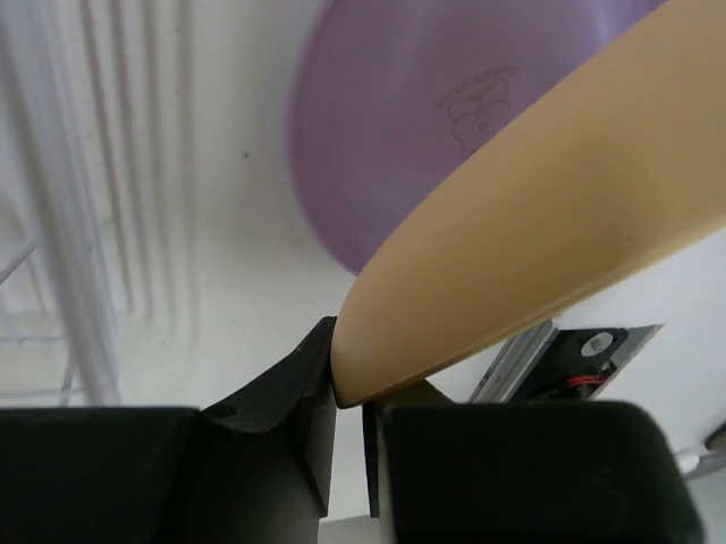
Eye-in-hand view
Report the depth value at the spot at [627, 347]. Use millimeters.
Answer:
410 mm
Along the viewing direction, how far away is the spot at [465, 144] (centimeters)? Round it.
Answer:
21 cm
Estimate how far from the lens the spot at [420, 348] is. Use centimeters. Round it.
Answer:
8 cm
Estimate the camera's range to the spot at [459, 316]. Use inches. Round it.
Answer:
3 in
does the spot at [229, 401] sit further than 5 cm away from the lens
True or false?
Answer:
True
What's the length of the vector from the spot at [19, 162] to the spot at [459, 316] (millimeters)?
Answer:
202 mm
